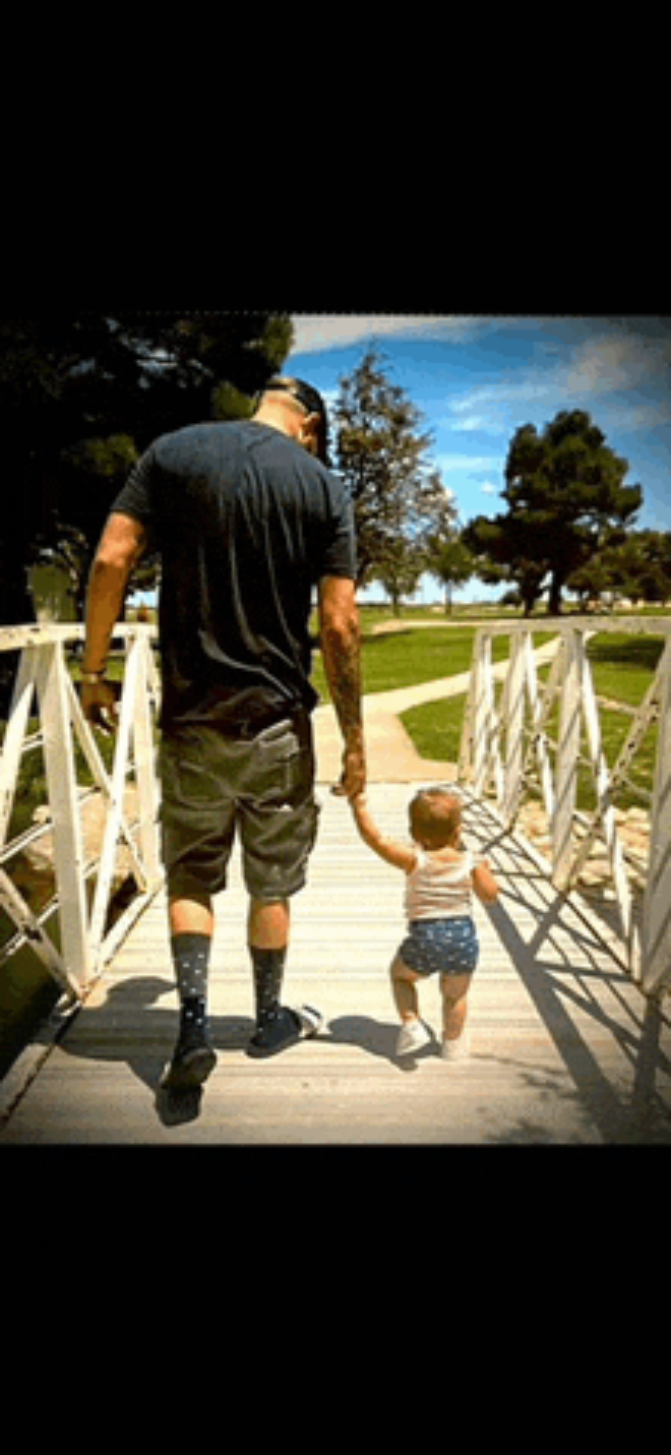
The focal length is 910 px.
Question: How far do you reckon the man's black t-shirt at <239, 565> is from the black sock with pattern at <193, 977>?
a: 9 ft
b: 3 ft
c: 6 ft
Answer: b

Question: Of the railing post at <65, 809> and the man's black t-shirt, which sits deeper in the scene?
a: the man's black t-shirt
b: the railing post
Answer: b

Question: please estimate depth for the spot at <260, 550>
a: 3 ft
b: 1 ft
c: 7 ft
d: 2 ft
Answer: c

